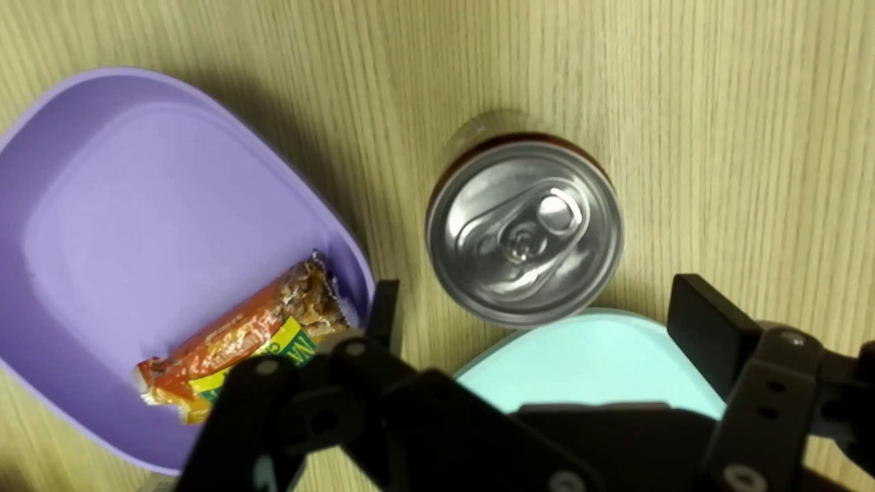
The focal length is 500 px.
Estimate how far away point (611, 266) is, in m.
0.141
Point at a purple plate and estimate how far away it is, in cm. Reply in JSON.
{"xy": [159, 212], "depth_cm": 25.0}
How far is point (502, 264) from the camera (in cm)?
14.2
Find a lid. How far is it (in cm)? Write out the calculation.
Location: (523, 240)
Endpoints: (434, 267), (616, 199)
Span in the image = √((616 - 434)² + (267 - 199)²) = 194 px
Physical span ≈ 5.3 cm
Distance from the camera = focal length × physical span / span in the image = 500 × 5.3 / 194 = 13.7 cm
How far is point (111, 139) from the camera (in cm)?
24.0
